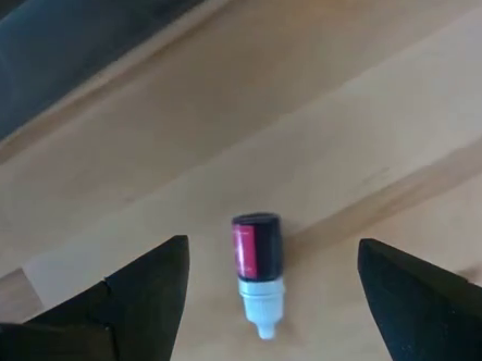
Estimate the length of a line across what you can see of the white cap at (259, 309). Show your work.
Physical span ≈ 1.4 cm
Edges: (245, 310), (282, 308)
Apparent span = √((282 - 245)² + (310 - 308)²) = 37 px
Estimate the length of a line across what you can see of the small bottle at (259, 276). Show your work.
Physical span ≈ 1.6 cm
Edges: (238, 279), (282, 274)
Apparent span = √((282 - 238)² + (279 - 274)²) = 44 px
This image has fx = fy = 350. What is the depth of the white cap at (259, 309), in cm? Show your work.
Depth = focal length · physical span / apparent span = 350 · 1.4 / 37 = 13.2 cm
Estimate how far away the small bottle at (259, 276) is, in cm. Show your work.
Depth = focal length · physical span / apparent span = 350 · 1.6 / 44 = 12.7 cm
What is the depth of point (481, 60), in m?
0.133
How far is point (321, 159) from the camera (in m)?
0.142
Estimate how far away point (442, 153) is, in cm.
13.7
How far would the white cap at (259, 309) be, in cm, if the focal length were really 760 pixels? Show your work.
Depth = focal length · physical span / apparent span = 760 · 1.4 / 37 = 28.8 cm
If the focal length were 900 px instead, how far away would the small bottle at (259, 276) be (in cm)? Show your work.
Depth = focal length · physical span / apparent span = 900 · 1.6 / 44 = 32.7 cm
